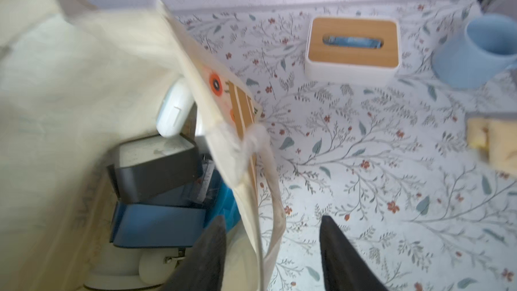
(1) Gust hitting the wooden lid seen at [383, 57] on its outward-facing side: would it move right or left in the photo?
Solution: left
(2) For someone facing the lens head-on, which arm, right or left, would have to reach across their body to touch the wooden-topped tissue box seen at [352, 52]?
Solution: right
